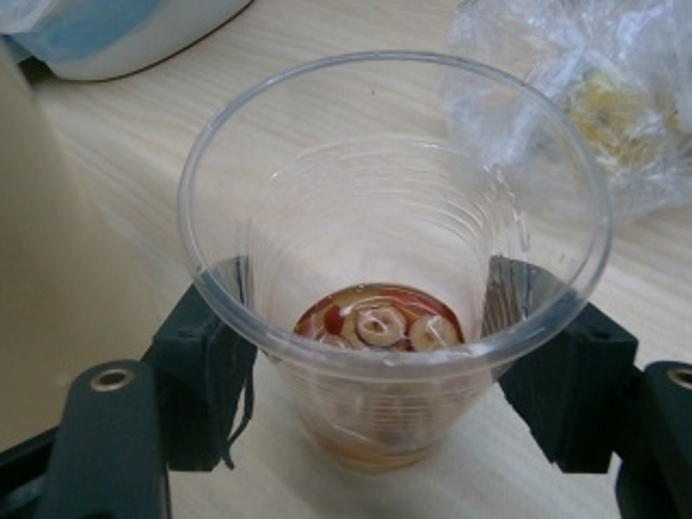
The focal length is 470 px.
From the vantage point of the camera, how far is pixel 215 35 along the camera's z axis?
11.73 inches

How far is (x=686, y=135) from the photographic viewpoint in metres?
0.16

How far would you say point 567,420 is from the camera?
0.248ft

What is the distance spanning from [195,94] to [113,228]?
100mm

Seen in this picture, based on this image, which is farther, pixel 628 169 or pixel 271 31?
pixel 271 31

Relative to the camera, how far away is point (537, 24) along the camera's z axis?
0.577ft

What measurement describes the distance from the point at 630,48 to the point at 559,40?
0.03 m

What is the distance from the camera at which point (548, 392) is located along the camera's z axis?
80 millimetres

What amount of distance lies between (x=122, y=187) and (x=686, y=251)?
0.24 meters

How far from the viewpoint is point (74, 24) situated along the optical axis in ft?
0.76

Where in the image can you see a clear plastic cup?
(390,217)

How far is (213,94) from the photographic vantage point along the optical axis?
25.8 cm

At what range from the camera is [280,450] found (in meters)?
0.14

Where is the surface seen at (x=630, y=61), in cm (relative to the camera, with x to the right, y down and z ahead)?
(10.8, -7.6, 18.2)

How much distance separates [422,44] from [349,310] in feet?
0.69

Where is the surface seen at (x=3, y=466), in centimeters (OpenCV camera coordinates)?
(-4.6, 2.8, 6.1)

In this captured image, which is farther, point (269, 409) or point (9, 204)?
point (269, 409)

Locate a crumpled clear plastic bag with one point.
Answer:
[626,98]

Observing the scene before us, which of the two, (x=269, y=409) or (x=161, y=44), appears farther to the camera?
(x=161, y=44)
